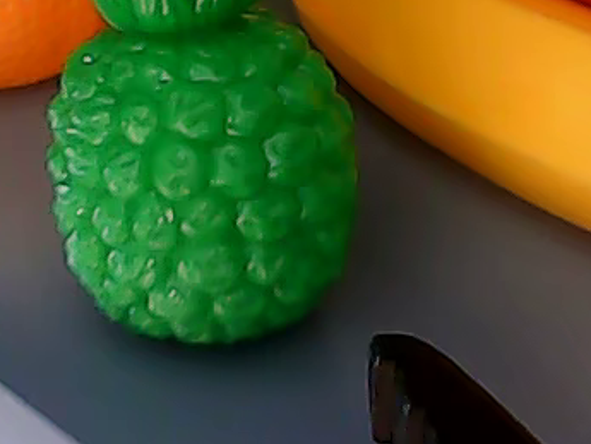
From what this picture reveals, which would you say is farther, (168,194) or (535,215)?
(535,215)

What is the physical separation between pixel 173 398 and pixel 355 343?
0.089ft

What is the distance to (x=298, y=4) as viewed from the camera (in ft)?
0.698

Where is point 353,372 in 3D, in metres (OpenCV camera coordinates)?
(0.008, 0.021, 0.156)

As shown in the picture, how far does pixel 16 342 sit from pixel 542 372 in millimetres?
74

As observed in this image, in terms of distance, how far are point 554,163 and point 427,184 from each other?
0.032m

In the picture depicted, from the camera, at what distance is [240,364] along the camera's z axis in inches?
6.18

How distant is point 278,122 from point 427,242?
0.171ft

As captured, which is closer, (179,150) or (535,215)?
(179,150)

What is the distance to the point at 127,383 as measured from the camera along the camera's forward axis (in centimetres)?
15.4

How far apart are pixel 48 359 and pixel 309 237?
0.142ft

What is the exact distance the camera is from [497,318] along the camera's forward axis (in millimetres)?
165

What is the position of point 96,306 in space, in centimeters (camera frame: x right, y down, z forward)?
(-3.0, 1.3, 16.7)

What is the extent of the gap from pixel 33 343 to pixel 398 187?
0.067 metres

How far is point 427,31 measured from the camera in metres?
0.183

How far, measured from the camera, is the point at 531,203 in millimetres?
177

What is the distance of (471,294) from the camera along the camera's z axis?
16.9 cm

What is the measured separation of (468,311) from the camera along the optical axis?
0.545 feet

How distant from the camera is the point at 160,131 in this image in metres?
0.133

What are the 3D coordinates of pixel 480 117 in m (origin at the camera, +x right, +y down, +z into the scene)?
(0.029, -0.016, 0.173)
